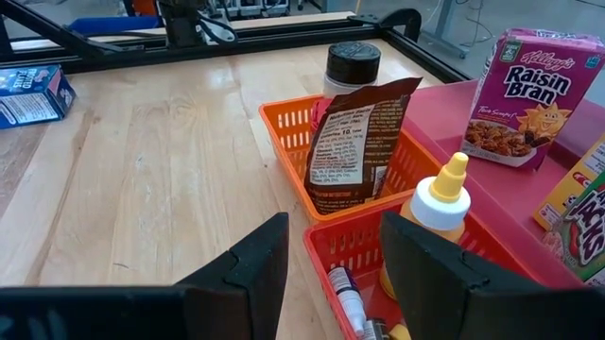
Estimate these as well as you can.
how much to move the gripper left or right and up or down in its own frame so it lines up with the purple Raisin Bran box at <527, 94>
Right by 0.187 m, up by 0.025 m.
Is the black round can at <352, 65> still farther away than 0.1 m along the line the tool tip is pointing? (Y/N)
Y.
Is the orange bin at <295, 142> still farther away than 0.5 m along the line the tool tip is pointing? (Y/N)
N.
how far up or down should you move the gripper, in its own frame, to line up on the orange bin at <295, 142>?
Down by 0.030 m.
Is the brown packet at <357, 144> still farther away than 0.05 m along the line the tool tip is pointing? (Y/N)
Y.
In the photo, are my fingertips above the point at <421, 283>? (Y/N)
Y.
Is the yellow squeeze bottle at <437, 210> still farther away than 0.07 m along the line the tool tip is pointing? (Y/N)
N.
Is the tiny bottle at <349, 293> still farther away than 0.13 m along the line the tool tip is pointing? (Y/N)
N.
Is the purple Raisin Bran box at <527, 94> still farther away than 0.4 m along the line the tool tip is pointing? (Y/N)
N.
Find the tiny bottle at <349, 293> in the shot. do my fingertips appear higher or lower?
Higher.
